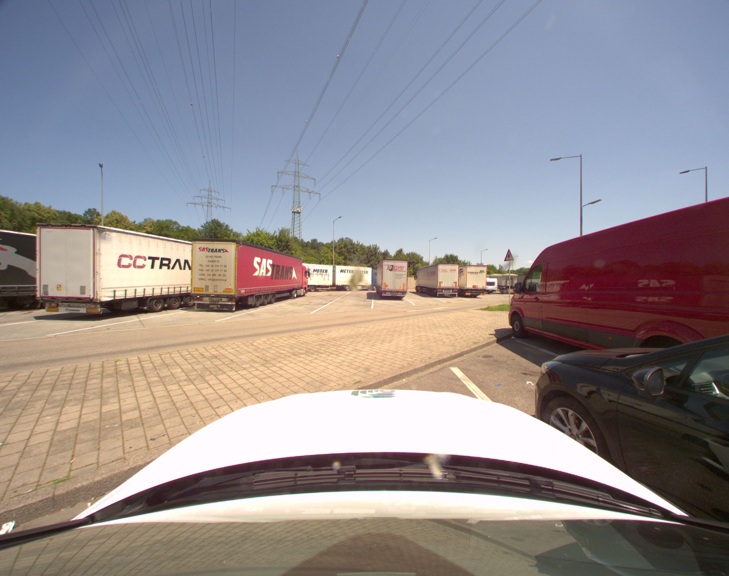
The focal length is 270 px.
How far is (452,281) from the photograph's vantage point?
31.9m

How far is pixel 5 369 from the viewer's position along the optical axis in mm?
4963

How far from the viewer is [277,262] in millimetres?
21326

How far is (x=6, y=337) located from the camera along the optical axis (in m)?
8.61

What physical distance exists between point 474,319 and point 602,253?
6755 millimetres

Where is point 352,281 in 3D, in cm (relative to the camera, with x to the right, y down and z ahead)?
(-281, -86, 4546)

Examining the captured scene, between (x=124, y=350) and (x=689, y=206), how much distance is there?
1074 cm

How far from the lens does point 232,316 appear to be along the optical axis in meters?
14.0

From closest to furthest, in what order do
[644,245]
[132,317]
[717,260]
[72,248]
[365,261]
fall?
[717,260] → [644,245] → [72,248] → [132,317] → [365,261]

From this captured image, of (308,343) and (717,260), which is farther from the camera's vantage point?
(308,343)

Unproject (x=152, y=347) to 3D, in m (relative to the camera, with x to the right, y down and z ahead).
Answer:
(-5.49, 1.52, 6.89)

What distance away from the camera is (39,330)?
9688 mm

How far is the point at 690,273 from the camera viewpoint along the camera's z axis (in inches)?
134

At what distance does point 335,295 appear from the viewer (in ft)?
110

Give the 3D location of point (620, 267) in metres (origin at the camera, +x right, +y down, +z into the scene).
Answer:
(4.09, -0.30, 4.45)

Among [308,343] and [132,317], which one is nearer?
[308,343]

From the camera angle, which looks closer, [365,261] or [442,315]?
[442,315]

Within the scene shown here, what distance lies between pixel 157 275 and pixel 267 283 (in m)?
6.32

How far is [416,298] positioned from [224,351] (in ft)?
85.3

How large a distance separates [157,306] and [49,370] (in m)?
12.0

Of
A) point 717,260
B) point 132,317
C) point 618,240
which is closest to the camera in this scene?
point 717,260

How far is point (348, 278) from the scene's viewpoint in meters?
44.8

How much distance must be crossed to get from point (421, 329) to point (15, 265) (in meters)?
20.2
